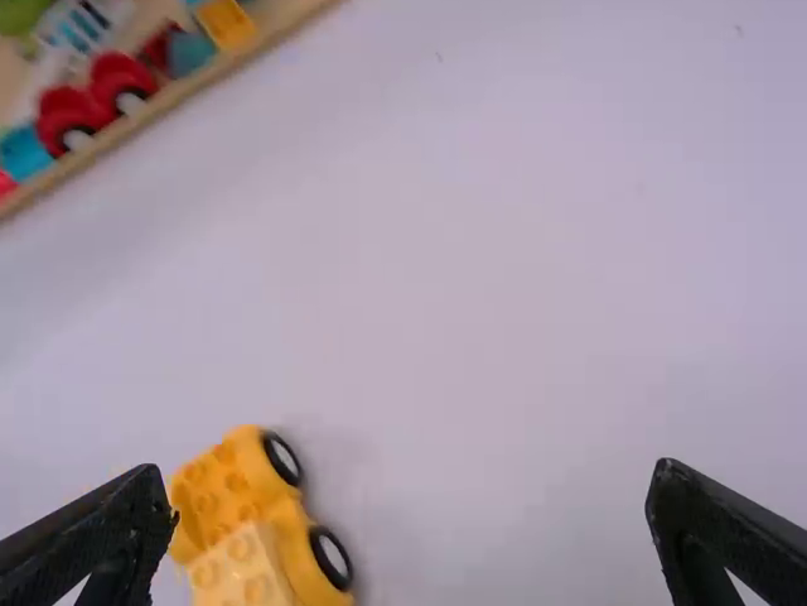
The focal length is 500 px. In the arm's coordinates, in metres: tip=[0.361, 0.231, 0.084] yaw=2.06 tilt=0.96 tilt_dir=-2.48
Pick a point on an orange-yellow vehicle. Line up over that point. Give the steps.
Orange-yellow vehicle: pixel (250, 548)
Where the gripper would land: (480, 530)
Offset right in the picture ≈ -0.080 m
Offset up in the picture ≈ -0.007 m
Picture right, in the arm's axes = (cos(yaw), sin(yaw)) = (cos(2.06), sin(2.06)) = (-0.470, 0.883)
Picture up, in the arm's axes = (-sin(yaw), cos(yaw)) = (-0.883, -0.470)
Move = offset right · picture right + offset up · picture up = -0.080 · (-0.470, 0.883) + (-0.007) · (-0.883, -0.470) = (0.044, -0.067) m
Target = tip + move = (0.361, 0.231) + (0.044, -0.067) = (0.405, 0.164) m
Distance to move = √(0.044² + (-0.067)²) = 0.080 m
Already lined up (within 0.02 m)? 0.080 ≥ 0.02, so no
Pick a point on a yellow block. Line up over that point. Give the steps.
Yellow block: pixel (225, 22)
Where the gripper would land: (480, 530)
Offset right in the picture ≈ -0.166 m
Offset up in the picture ≈ 0.357 m
Picture right, in the arm's axes = (cos(yaw), sin(yaw)) = (cos(2.06), sin(2.06)) = (-0.470, 0.883)
Picture up, in the arm's axes = (-sin(yaw), cos(yaw)) = (-0.883, -0.470)
Move = offset right · picture right + offset up · picture up = -0.166 · (-0.470, 0.883) + 0.357 · (-0.883, -0.470) = (-0.237, -0.314) m
Target = tip + move = (0.361, 0.231) + (-0.237, -0.314) = (0.124, -0.083) m
Distance to move = √((-0.237)² + (-0.314)²) = 0.393 m
Already lined up (within 0.02 m)? 0.393 ≥ 0.02, so no
